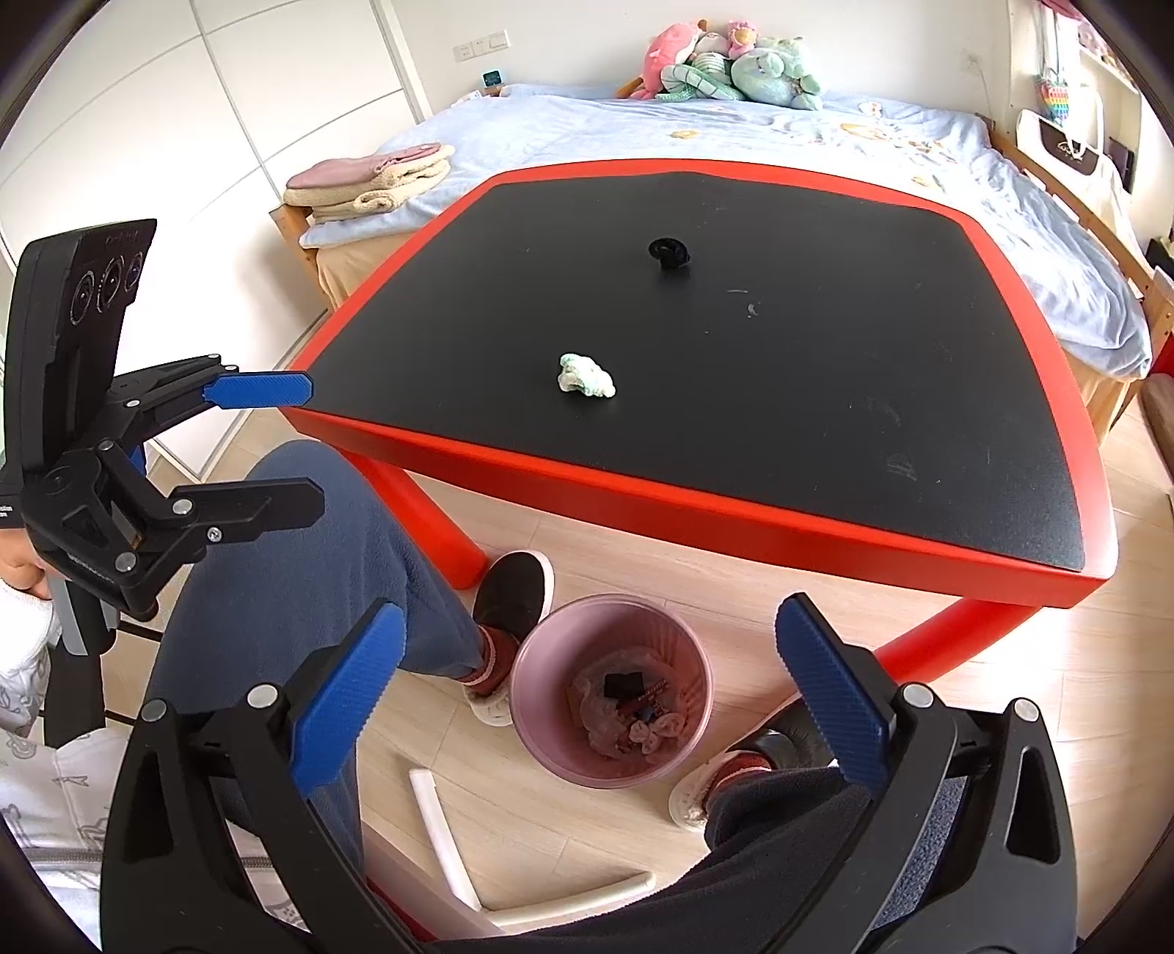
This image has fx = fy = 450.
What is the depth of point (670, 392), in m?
0.261
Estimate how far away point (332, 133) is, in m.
1.137
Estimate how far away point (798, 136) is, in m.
0.707
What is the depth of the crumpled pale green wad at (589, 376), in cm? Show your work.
Physical size ~ 3.2 cm
Opposite edges: (559, 370), (613, 382)
Size in pixels = sqrt((613 - 559)**2 + (382 - 370)**2) = 55 px
Distance = focal length * physical size / size in pixels = 450 * 3.2 / 55 = 26.2 cm
